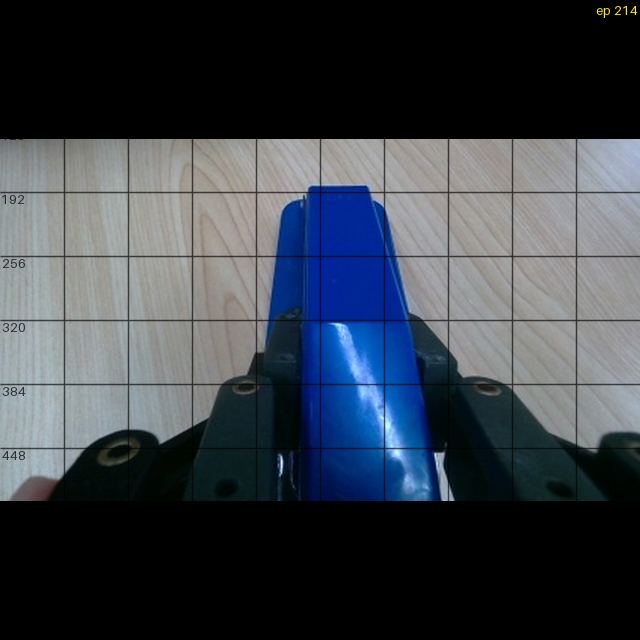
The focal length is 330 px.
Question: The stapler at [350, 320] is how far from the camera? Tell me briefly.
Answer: The depth is 3.1 inches.

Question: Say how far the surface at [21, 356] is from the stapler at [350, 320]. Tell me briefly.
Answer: Estimated: 5.3 inches.

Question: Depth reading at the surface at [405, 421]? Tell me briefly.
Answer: 2.6 inches from the camera.

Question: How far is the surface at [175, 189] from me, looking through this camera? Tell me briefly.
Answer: Looks like 6.7 inches.

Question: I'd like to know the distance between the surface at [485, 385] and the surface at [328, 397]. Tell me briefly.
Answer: Estimated: 1.4 inches.

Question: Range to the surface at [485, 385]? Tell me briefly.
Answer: Around 2.8 inches.

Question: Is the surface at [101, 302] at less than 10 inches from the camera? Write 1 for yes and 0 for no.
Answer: 1

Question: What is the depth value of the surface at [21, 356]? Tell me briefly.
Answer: It's roughly 5.0 inches from the lens.

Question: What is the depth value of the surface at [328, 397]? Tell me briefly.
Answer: 2.7 inches.

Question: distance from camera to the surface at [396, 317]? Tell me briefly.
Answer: Roughly 3.2 inches.

